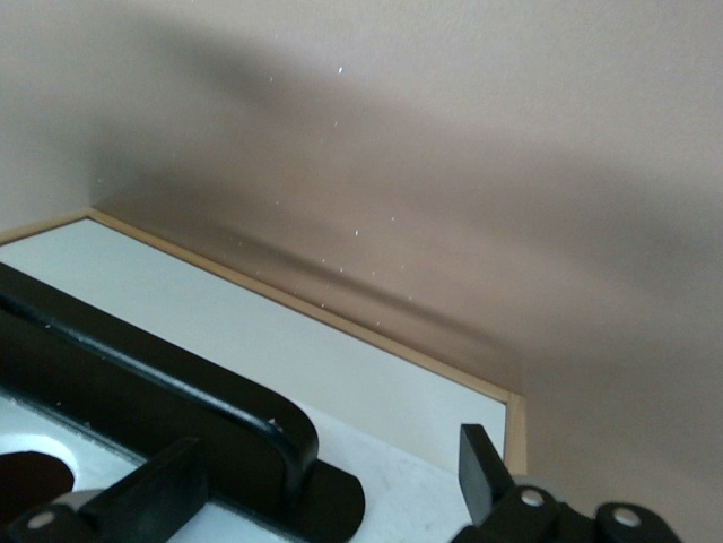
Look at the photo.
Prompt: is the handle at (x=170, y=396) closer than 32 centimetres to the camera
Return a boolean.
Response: True

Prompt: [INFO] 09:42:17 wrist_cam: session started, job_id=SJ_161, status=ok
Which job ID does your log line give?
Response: The job ID in the log is SJ_161.

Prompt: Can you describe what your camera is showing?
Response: A white, wood-edged panel with a long black handle-like piece on it is seen against a plain beige-grey surface with soft shadows, with black gripper parts along the bottom edge.

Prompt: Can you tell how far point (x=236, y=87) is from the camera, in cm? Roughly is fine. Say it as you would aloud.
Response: Twenty-five centimetres.

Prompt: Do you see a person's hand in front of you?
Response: No, there is no hand in view.

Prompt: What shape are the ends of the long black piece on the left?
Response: Rounded

